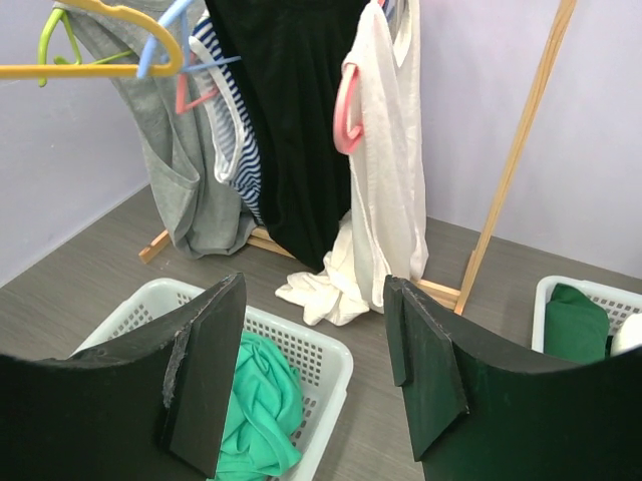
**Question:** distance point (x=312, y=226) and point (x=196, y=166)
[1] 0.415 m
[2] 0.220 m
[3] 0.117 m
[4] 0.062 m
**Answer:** 2

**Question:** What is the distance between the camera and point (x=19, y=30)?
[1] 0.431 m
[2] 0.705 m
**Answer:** 2

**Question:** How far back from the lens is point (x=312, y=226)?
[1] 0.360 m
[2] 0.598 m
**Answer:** 2

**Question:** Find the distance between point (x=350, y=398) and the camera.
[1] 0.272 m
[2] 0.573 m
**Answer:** 2

